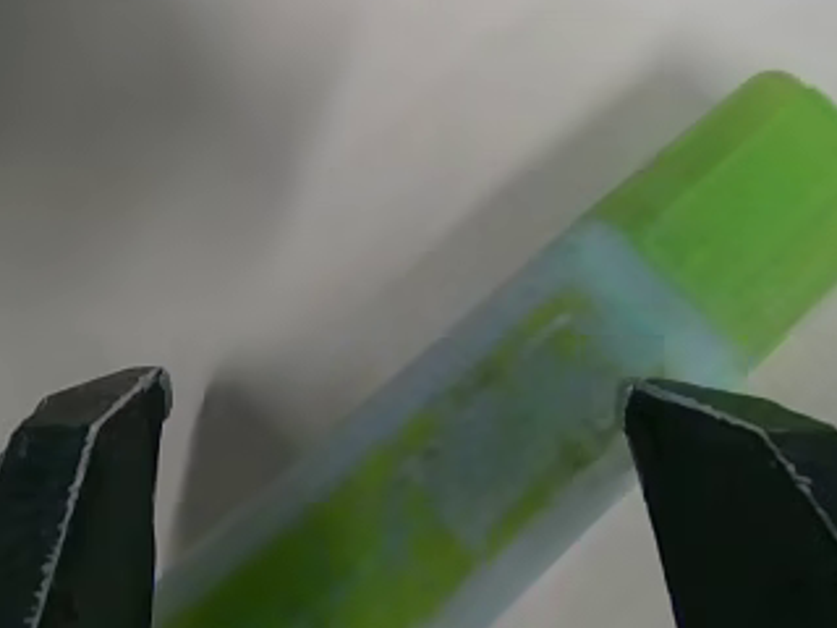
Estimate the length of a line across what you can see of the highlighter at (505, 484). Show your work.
Physical size ≈ 2.5 cm
Endpoints: (400, 375), (565, 546)
Size in the image = √((565 − 400)² + (546 − 375)²) = 238 px
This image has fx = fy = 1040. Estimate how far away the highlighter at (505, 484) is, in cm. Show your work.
Distance from the camera = focal length × physical size ÷ size in the image = 1040 × 2.5 ÷ 238 = 10.9 cm
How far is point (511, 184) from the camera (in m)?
0.143
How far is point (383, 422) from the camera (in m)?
0.112
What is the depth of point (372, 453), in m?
0.109
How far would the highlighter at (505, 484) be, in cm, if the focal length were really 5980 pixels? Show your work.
Distance from the camera = focal length × physical size ÷ size in the image = 5980 × 2.5 ÷ 238 = 62.8 cm
